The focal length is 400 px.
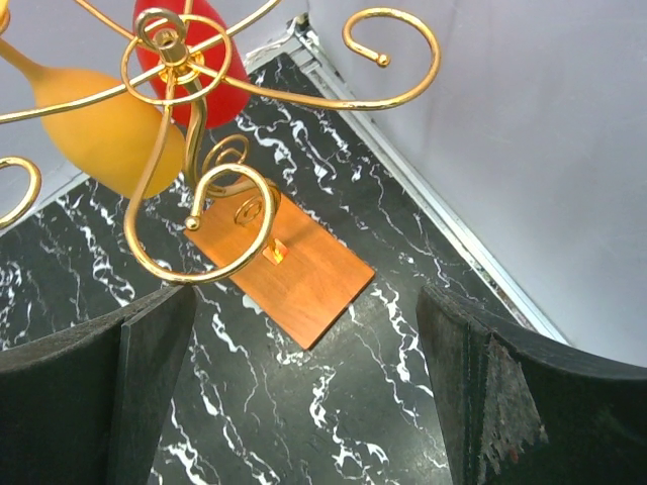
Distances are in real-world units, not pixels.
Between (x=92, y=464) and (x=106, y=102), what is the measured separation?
0.879 feet

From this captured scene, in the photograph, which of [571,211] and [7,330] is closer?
[571,211]

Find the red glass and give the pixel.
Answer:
(217, 91)

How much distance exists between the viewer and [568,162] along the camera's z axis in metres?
0.300

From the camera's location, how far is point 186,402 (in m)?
0.461

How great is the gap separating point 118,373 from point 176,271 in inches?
17.20

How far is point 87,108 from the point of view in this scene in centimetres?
27.5

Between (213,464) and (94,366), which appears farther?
(213,464)

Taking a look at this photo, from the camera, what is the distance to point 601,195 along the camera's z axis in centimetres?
29.1

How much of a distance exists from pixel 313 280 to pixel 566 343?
0.293m

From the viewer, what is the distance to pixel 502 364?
83mm

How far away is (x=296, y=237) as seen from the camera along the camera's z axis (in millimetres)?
483

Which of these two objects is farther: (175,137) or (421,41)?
(421,41)

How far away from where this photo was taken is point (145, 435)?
0.109m

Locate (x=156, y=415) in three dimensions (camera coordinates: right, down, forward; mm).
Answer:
(-50, 50, 116)

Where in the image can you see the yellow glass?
(106, 136)

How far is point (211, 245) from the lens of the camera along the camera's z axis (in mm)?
491

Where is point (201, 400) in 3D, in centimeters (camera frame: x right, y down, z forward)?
(-14.3, 18.0, 46.0)
